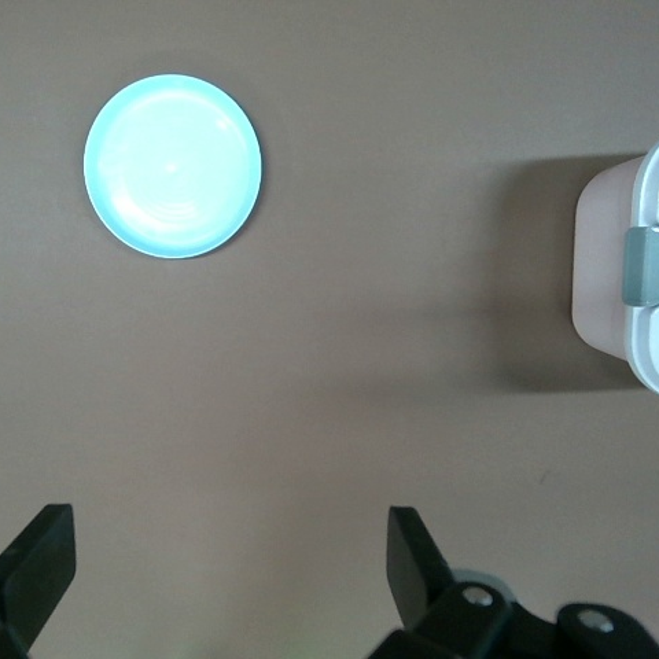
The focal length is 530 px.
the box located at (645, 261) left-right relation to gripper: right
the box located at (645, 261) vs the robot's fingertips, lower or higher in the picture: higher
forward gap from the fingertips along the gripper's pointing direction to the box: 0.273 metres
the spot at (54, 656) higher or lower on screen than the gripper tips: lower
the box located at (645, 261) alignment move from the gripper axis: 0.320 metres right; 0.099 metres up
